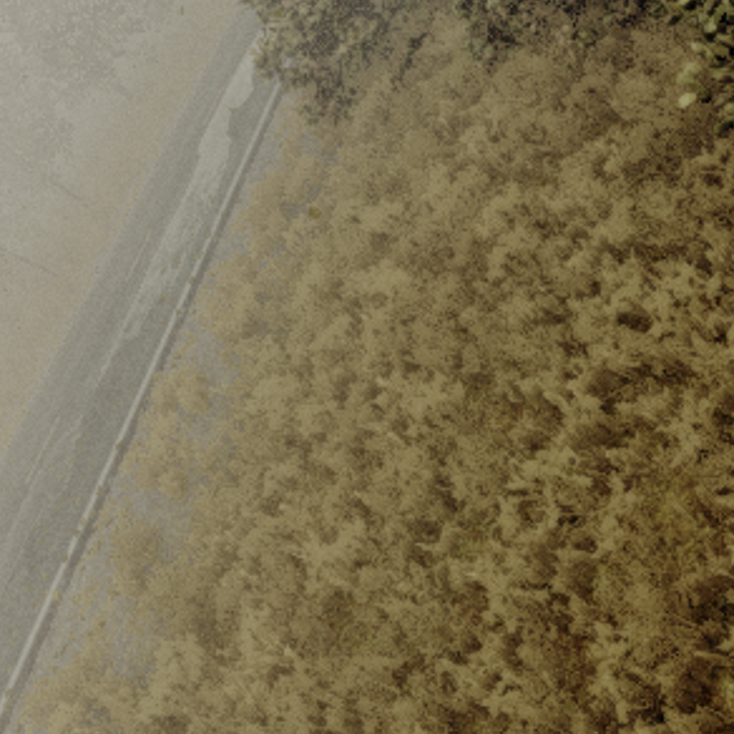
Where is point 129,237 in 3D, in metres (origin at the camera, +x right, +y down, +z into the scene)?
(-6.20, -3.39, 20.04)

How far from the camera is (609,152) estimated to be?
7.83m

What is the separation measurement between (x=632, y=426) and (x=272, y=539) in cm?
397

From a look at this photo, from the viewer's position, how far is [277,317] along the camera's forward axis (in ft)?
37.1

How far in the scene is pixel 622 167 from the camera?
767 centimetres

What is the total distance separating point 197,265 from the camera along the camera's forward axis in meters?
15.0

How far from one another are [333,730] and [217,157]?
44.2 feet

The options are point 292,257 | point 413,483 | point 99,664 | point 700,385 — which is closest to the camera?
point 700,385

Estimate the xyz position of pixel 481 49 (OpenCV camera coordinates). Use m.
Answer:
(1.39, -3.95, 9.77)

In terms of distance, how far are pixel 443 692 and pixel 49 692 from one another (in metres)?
5.49

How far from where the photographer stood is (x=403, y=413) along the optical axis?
8004 mm

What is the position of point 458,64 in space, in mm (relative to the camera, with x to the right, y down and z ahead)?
(1177, -3977, 10304)

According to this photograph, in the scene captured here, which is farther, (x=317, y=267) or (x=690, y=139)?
(x=317, y=267)

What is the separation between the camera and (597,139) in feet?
27.6

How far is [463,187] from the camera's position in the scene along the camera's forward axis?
384 inches

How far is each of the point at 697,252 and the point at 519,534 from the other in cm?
254

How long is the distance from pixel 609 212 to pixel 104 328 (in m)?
12.6

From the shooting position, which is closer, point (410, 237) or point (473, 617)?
point (473, 617)

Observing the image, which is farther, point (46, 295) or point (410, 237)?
point (46, 295)

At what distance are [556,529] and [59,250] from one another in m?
24.2

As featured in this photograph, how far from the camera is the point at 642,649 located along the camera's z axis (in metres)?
5.27

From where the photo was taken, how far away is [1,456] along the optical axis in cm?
1896

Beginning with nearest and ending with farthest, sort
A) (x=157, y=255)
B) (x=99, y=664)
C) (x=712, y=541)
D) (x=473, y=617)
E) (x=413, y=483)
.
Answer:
1. (x=712, y=541)
2. (x=473, y=617)
3. (x=413, y=483)
4. (x=99, y=664)
5. (x=157, y=255)
